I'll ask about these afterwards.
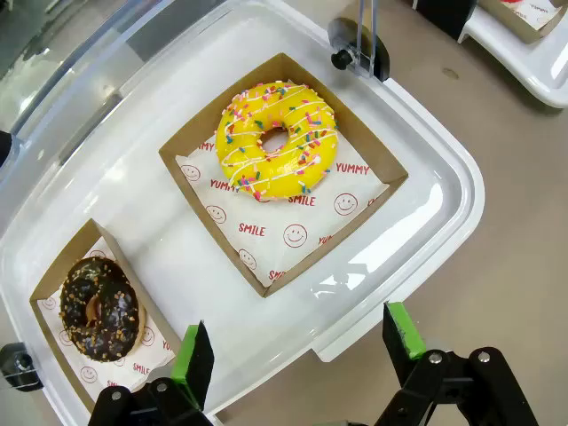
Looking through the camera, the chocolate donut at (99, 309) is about 23 cm away.
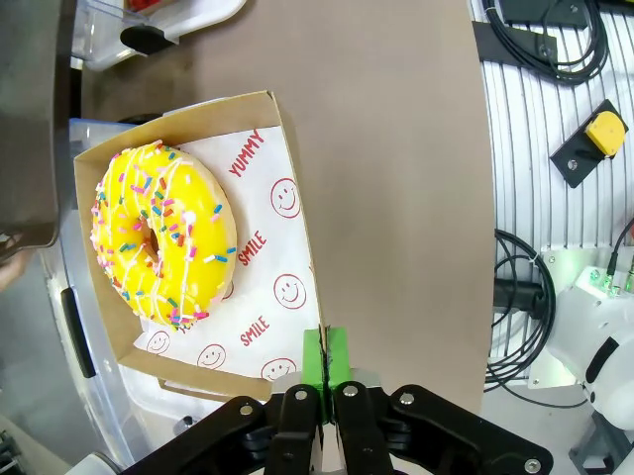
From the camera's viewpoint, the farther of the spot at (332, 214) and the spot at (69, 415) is the spot at (69, 415).
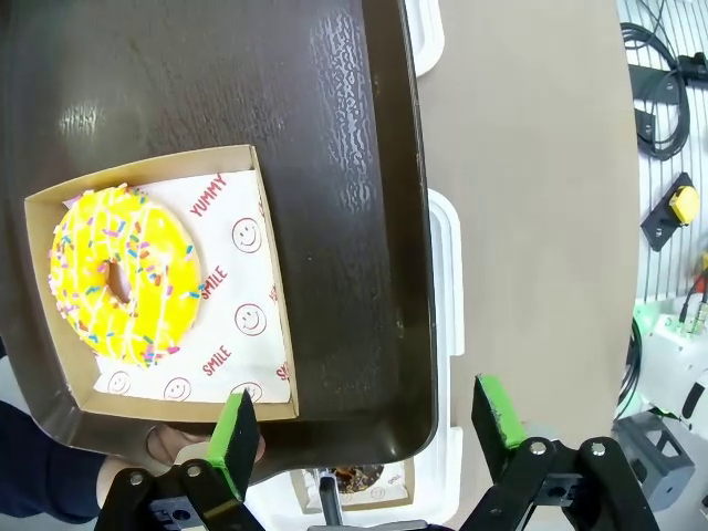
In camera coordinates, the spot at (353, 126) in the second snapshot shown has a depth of 38 cm.
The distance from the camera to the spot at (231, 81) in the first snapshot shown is 27 cm.
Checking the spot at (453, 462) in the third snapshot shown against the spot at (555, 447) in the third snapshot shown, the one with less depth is the spot at (555, 447) in the third snapshot shown.
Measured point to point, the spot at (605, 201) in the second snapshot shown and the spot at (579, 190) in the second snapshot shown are 5 cm apart.
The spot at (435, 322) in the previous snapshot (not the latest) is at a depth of 39 cm.
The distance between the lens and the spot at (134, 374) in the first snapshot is 24 cm.
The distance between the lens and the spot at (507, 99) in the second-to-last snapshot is 45 cm.
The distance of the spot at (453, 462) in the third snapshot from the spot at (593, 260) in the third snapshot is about 30 cm.
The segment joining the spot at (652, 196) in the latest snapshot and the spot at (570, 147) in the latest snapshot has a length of 31 cm.
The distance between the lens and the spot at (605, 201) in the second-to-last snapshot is 42 cm.
